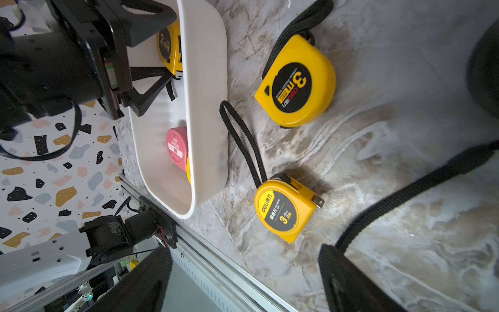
**Question:** is the strap seen at (402,196) on the gripper's right side
Format: JSON
**Answer:** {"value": true}

**Question:** how far till the fingertips are even with the strap seen at (402,196)
Give it in centimetres. Format: JSON
**Answer:** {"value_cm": 3.6}

